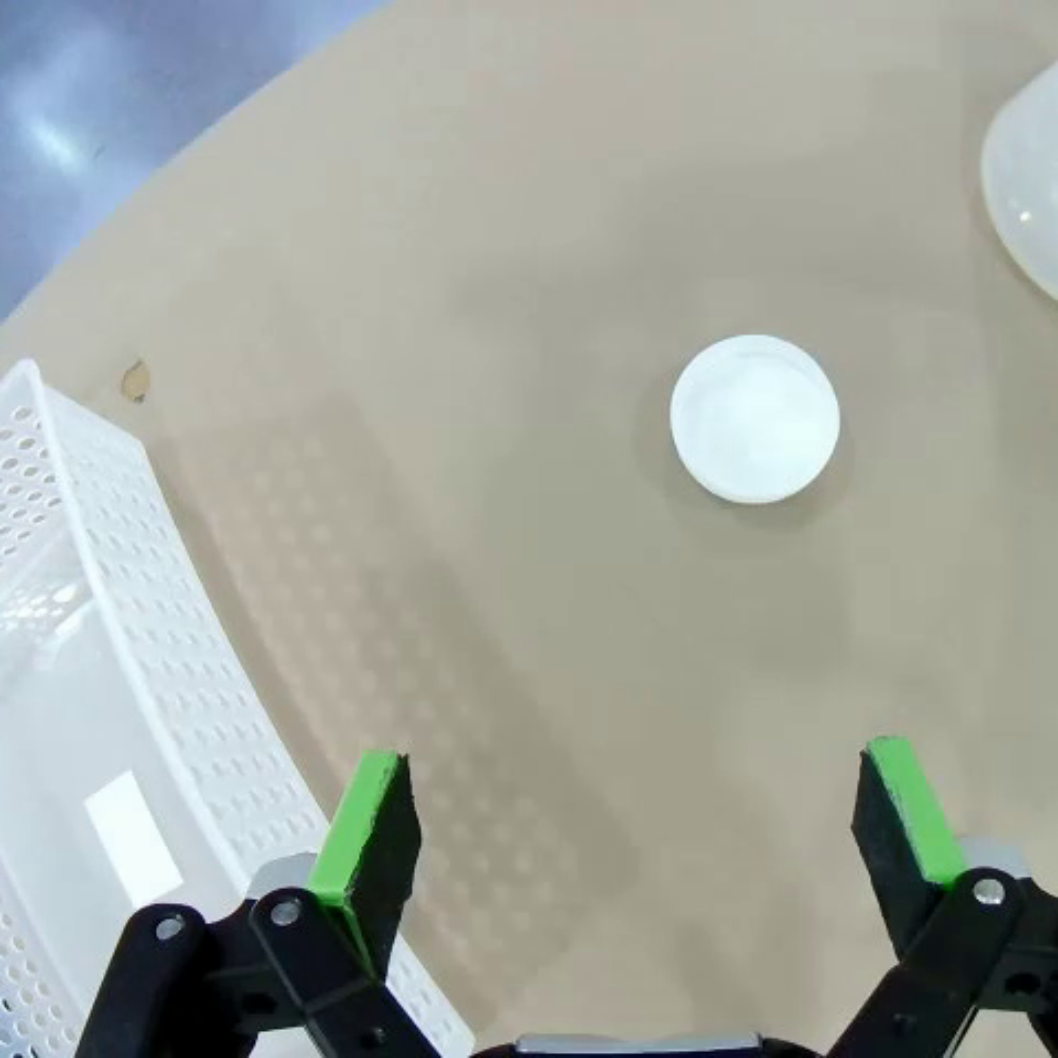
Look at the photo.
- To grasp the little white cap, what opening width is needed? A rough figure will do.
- Close to 2 inches.
